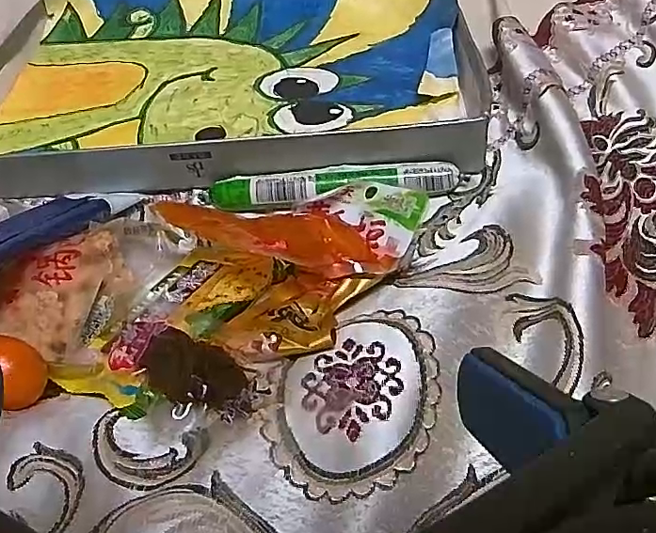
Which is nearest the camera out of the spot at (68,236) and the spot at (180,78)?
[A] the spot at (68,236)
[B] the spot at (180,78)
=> A
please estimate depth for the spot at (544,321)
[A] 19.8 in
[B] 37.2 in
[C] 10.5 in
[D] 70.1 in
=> C
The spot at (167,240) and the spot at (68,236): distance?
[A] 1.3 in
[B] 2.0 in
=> B
